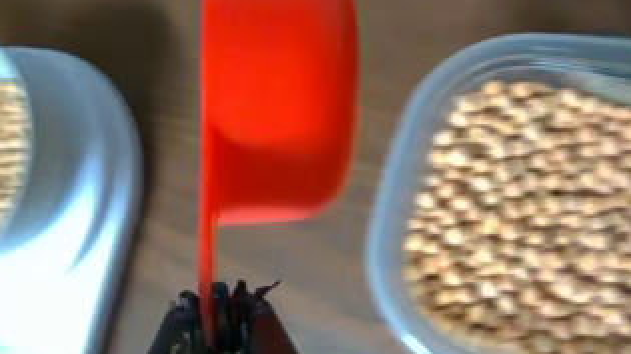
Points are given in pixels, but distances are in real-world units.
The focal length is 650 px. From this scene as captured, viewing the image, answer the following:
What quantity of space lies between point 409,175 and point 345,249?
0.272ft

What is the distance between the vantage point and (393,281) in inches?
9.06

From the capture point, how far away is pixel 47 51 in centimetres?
34.1

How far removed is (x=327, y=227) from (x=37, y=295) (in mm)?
156

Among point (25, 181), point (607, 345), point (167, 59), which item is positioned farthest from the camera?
point (167, 59)

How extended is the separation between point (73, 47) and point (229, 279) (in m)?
0.170

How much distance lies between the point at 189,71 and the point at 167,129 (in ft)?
0.110

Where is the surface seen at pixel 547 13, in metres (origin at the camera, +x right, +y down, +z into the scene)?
(0.097, -0.071, 0.293)

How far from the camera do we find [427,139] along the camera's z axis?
0.771 feet

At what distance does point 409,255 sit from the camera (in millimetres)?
234

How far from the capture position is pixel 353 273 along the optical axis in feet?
0.998

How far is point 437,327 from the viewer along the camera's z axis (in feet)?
0.752

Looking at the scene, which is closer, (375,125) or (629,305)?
(629,305)

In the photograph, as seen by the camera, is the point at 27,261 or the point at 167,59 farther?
the point at 167,59

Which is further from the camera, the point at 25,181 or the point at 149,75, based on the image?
the point at 149,75

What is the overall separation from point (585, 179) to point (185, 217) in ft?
0.608

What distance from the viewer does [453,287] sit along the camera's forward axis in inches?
9.15

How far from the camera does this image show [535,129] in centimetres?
23.7

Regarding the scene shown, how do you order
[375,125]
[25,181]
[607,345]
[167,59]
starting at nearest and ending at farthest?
[607,345] → [25,181] → [375,125] → [167,59]

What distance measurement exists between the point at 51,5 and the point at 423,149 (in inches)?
10.40

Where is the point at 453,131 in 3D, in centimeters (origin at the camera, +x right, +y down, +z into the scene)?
(4.7, -1.7, 23.7)

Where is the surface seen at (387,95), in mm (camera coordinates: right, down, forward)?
(32, -38, 309)

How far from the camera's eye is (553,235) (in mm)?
233
